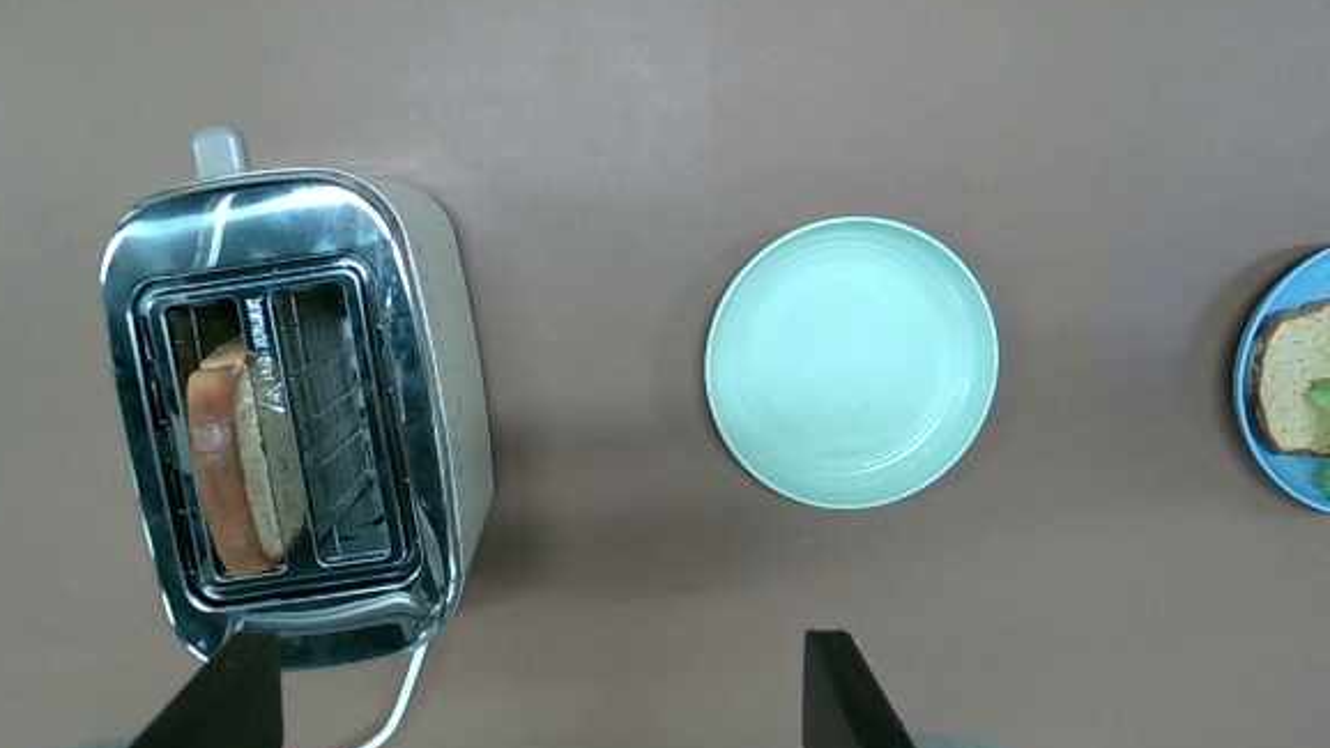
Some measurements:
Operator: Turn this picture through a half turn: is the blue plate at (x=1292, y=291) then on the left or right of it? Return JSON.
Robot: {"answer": "left"}
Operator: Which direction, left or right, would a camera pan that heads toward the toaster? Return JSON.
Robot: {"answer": "left"}
